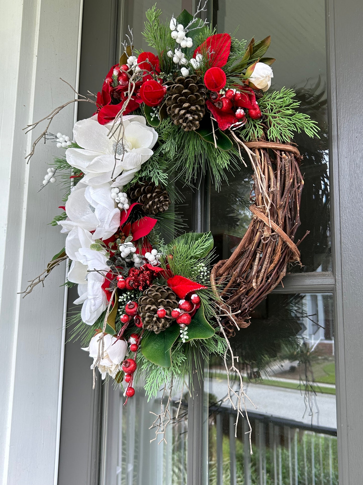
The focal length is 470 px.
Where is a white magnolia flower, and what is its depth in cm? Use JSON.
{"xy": [107, 148], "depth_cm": 71.2}
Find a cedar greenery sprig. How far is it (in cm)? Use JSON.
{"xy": [279, 118], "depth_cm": 63.6}
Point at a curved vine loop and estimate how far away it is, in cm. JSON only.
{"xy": [263, 233], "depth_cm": 61.9}
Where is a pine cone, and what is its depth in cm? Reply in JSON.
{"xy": [186, 102], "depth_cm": 63.9}
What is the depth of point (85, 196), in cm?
70.5
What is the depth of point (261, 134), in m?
0.642
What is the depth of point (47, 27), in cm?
91.9
